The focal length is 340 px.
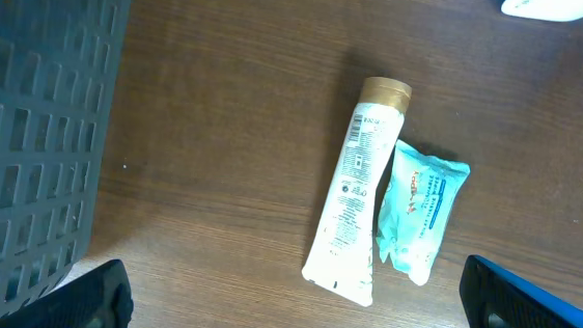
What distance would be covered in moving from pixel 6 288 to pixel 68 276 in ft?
0.462

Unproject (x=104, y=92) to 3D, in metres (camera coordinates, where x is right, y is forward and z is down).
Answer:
(-0.182, 0.327, -0.069)

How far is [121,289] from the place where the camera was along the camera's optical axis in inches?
3.82

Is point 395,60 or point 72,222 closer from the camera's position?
point 72,222

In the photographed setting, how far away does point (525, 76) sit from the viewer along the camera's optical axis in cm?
35.6

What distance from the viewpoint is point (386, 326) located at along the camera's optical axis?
1.176 feet

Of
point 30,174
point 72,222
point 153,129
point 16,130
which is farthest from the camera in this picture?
point 153,129

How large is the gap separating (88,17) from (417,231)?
34.1 cm

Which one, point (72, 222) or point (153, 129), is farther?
point (153, 129)

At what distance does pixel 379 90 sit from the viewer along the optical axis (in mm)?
311

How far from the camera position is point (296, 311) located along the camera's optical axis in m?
0.358

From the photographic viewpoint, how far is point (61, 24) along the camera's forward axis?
23.6cm

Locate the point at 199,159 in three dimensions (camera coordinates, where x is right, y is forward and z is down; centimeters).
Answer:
(-9.6, 35.6, -0.5)

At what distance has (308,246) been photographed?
1.171 ft

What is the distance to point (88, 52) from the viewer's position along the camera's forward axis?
283 millimetres

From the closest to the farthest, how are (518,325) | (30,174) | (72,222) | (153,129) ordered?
(518,325)
(30,174)
(72,222)
(153,129)

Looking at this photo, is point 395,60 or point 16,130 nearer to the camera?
point 16,130

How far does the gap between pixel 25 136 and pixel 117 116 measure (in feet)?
0.462

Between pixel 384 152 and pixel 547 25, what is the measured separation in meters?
0.243

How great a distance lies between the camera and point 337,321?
358mm

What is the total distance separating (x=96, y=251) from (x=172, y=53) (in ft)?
0.732

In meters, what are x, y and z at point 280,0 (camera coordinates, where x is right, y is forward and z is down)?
(-0.011, 0.355, -0.174)

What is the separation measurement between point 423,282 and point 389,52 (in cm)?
24.1
